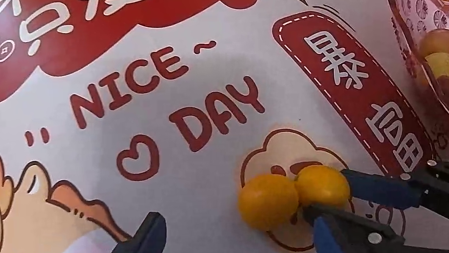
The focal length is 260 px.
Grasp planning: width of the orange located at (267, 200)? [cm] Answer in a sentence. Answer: In reality, the orange located at (267, 200) is 3.5 centimetres wide.
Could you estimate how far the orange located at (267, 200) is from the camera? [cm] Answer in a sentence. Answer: The camera is separated from the orange located at (267, 200) by 14.0 centimetres.
